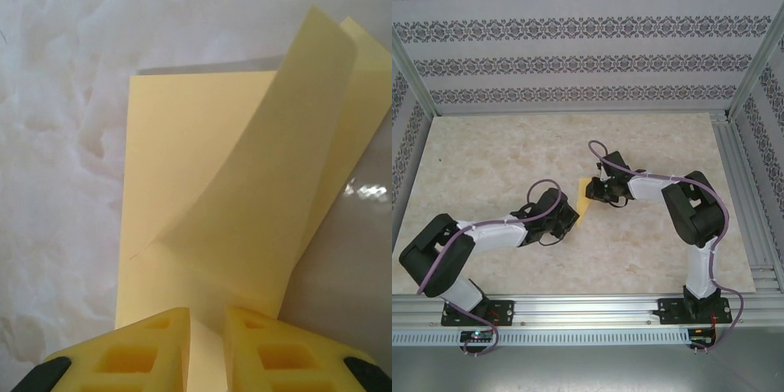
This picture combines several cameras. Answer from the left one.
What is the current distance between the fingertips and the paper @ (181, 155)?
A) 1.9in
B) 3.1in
A
